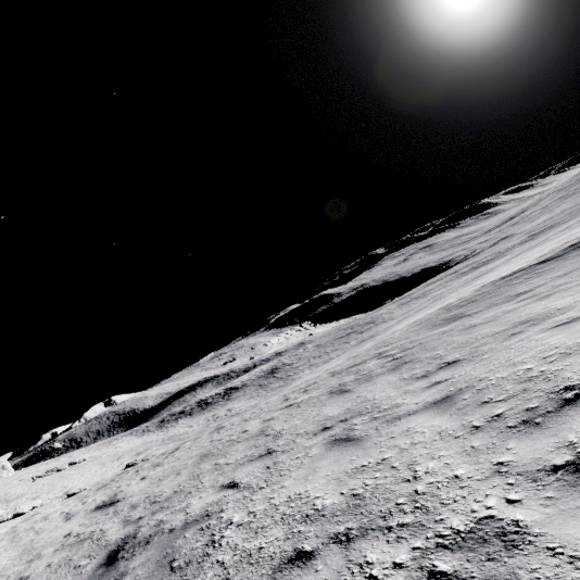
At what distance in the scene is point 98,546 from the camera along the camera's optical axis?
678 cm

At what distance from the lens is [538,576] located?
1.69m

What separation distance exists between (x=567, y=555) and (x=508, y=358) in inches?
153

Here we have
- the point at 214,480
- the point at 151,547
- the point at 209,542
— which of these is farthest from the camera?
the point at 214,480

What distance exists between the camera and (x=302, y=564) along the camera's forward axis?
281 cm

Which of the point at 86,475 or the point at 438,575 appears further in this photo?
the point at 86,475

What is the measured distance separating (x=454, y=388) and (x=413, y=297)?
65.2 meters

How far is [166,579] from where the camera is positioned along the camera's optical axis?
4.01 m

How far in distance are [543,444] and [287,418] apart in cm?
751

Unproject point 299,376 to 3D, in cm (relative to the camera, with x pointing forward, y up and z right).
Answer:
(4414, -1080, 129)

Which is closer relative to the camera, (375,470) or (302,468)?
(375,470)

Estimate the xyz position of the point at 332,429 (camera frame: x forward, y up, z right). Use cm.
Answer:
(672, -264, 83)

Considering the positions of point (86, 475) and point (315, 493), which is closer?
point (315, 493)

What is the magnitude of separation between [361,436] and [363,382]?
3.99 m

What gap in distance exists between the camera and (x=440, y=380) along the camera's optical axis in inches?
245

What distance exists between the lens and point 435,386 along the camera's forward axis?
6.01 meters

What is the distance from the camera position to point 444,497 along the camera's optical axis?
2.70m

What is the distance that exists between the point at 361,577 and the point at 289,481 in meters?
2.79

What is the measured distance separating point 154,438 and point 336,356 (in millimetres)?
30851

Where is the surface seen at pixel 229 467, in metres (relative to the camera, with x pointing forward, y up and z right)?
(7.67, -3.76, -1.25)

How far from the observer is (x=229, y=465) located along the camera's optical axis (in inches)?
308

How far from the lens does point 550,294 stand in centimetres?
864

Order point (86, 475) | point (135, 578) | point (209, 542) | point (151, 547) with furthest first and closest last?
1. point (86, 475)
2. point (151, 547)
3. point (135, 578)
4. point (209, 542)
